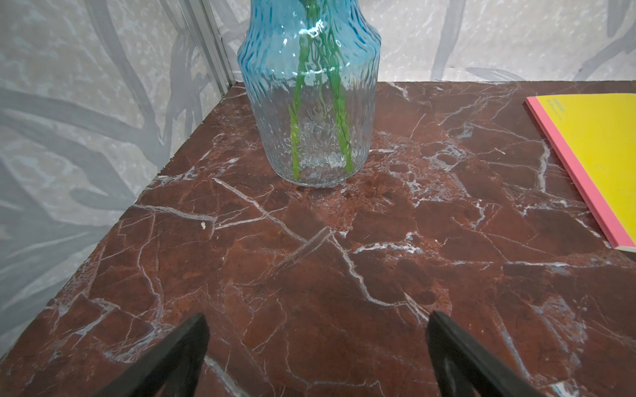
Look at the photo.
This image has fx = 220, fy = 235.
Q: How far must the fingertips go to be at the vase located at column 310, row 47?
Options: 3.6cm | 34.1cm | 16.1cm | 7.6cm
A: 16.1cm
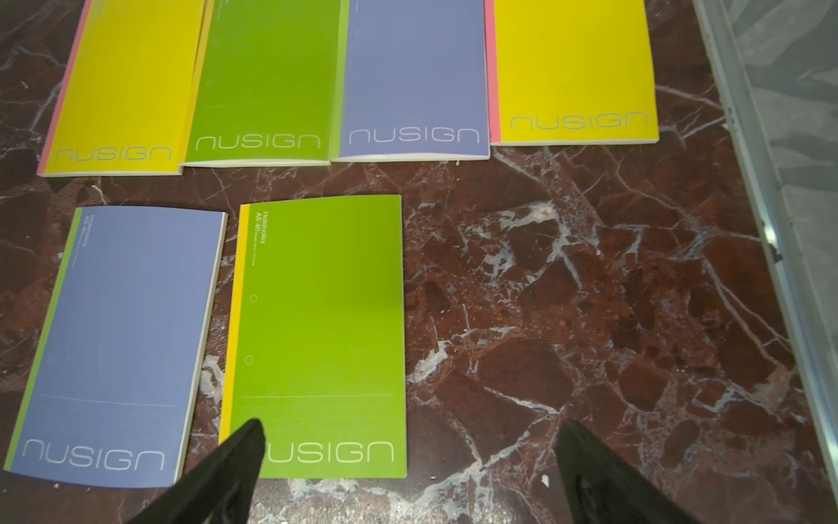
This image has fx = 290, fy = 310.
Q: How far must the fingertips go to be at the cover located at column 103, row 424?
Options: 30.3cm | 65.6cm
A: 30.3cm
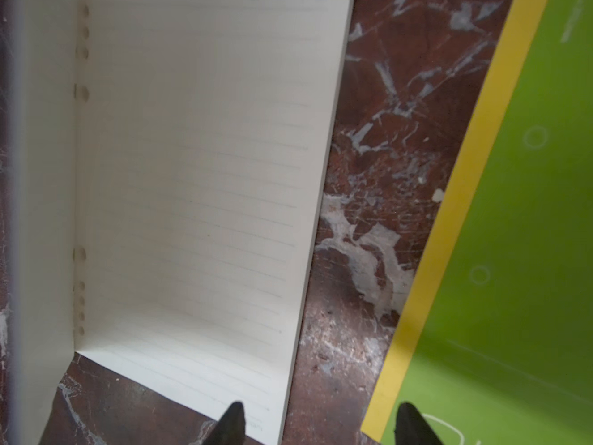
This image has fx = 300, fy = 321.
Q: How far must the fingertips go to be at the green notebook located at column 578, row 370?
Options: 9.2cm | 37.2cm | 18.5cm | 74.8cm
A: 9.2cm
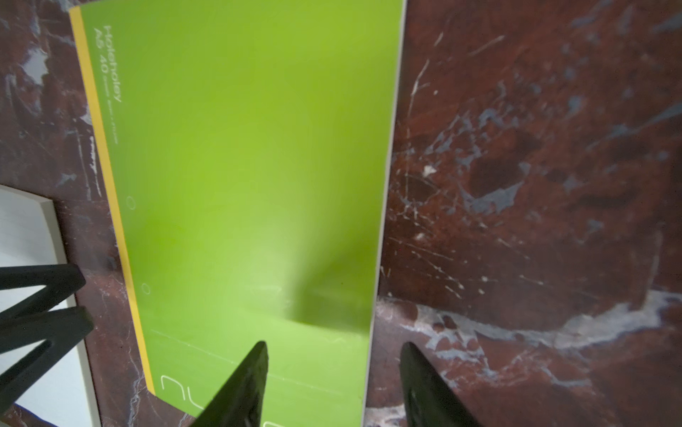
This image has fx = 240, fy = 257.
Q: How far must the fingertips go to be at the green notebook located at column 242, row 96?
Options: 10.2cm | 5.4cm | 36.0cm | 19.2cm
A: 10.2cm
